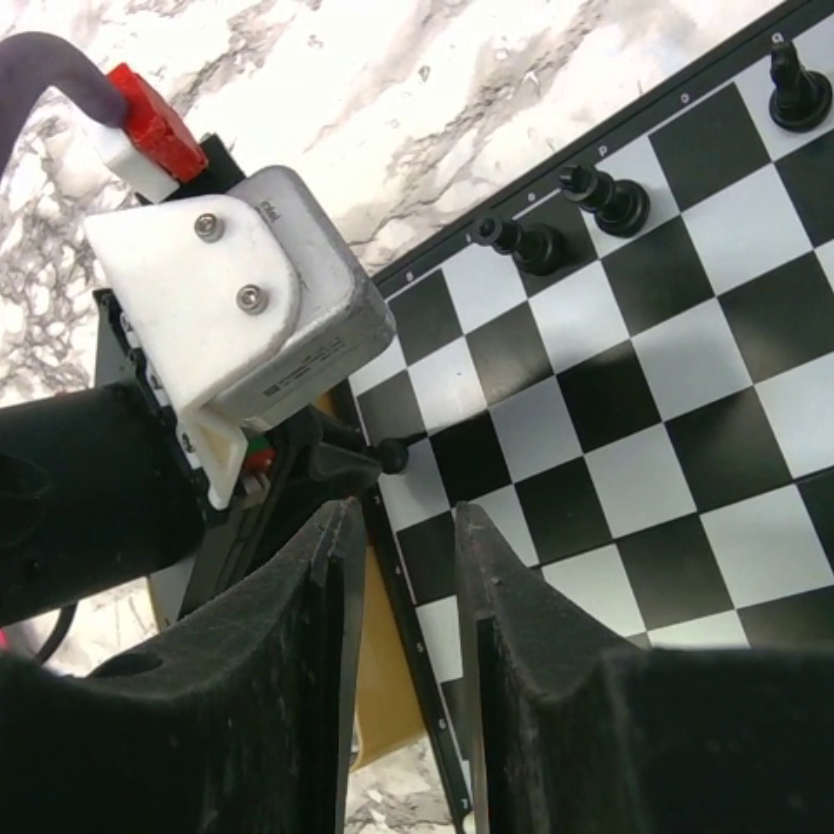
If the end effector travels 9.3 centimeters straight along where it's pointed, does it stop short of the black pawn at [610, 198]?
Yes.

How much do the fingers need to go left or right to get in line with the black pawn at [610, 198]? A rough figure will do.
6 centimeters to the right.

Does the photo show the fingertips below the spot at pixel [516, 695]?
No.

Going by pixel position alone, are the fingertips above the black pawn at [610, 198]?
No.

